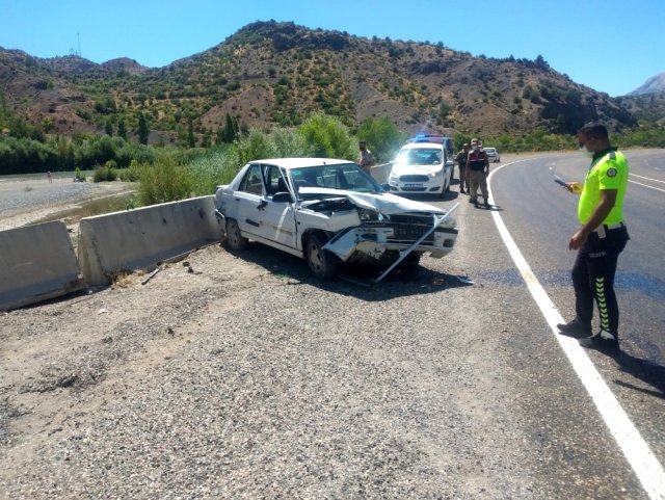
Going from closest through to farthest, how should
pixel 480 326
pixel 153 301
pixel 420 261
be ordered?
pixel 480 326 < pixel 153 301 < pixel 420 261

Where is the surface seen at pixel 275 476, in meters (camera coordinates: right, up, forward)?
(-0.32, -1.28, 3.30)

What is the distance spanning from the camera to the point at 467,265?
8586 millimetres

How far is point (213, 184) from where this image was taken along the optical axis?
15.0 meters

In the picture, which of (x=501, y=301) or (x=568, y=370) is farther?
(x=501, y=301)

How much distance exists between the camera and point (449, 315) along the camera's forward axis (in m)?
6.19

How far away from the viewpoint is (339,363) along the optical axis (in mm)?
4926

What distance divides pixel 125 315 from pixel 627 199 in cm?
1644

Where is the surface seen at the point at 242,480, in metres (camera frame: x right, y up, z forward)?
(-0.50, -1.29, 3.27)

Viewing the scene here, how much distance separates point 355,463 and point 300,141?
19.5 meters

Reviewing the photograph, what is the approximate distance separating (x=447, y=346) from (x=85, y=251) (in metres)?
5.27

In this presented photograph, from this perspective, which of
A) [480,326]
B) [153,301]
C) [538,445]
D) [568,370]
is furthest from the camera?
[153,301]

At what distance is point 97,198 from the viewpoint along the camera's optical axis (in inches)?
1189

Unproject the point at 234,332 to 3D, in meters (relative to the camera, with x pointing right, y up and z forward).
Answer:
(-0.98, -0.82, 5.80)

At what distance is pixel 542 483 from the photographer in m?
3.17

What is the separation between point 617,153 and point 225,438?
3.92 m

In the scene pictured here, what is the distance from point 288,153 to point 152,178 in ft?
26.3

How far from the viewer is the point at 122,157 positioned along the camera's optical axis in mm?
58188

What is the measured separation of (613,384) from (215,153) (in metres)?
17.0

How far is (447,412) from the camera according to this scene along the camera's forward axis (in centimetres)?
402

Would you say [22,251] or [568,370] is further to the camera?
[22,251]

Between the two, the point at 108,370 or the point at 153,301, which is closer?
the point at 108,370

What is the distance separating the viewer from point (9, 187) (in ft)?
132
